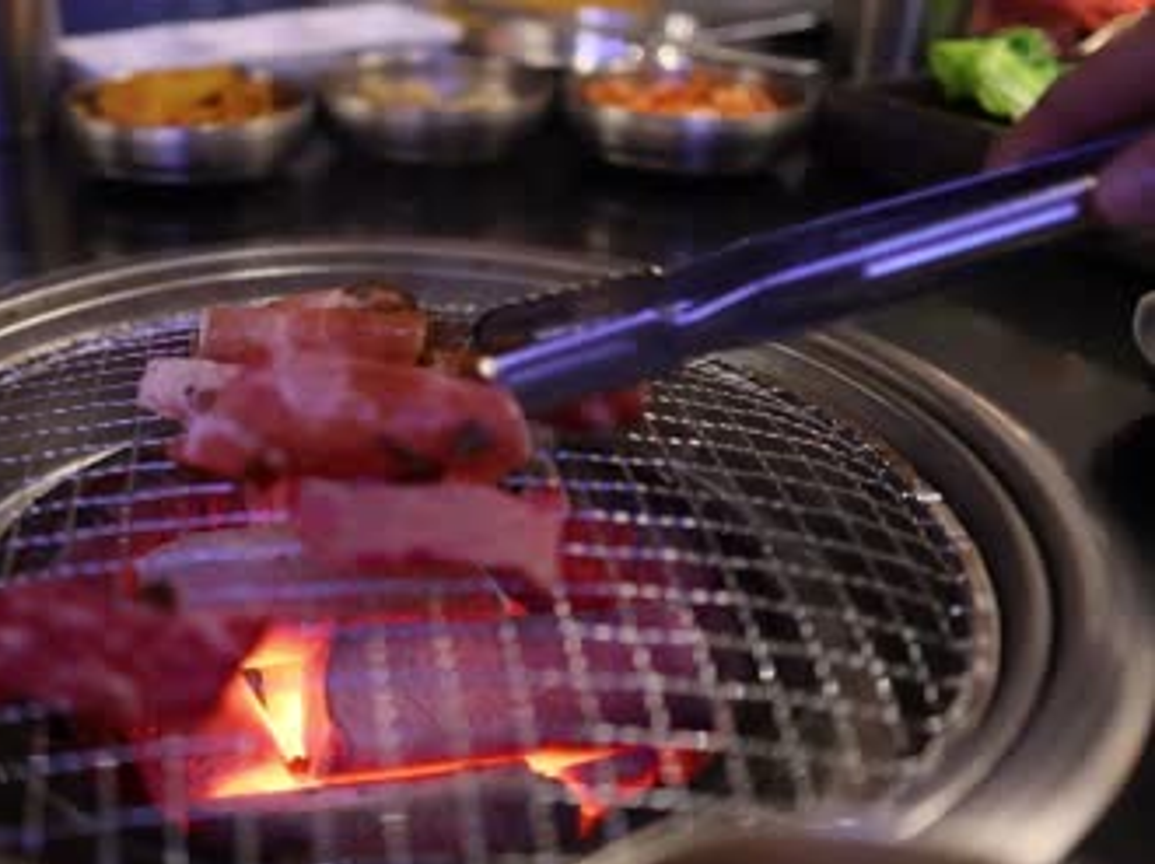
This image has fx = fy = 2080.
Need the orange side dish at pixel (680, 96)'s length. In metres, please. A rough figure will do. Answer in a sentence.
Judging from the image, the orange side dish at pixel (680, 96) is about 0.08 metres long.
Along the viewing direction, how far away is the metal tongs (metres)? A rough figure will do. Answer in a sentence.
The distance between the lens and the metal tongs is 0.53 metres.
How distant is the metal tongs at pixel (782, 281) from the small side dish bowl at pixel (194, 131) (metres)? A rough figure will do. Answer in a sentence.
The real-world distance between the small side dish bowl at pixel (194, 131) and the metal tongs at pixel (782, 281) is approximately 0.31 metres.
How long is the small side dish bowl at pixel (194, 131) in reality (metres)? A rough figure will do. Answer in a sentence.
The maximum extent of the small side dish bowl at pixel (194, 131) is roughly 0.09 metres.
